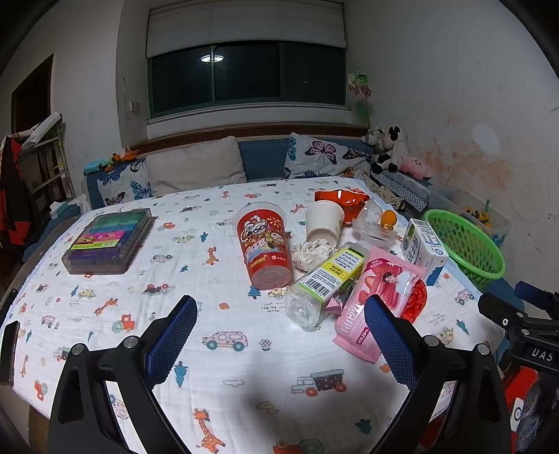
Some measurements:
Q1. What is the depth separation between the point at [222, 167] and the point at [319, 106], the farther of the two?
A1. 26.2 in

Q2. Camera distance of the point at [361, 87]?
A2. 49.3 in

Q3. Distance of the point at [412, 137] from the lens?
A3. 46.5 in

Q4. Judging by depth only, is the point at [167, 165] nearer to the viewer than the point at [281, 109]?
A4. yes

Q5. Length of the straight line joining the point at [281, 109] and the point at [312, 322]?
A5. 81.6 in

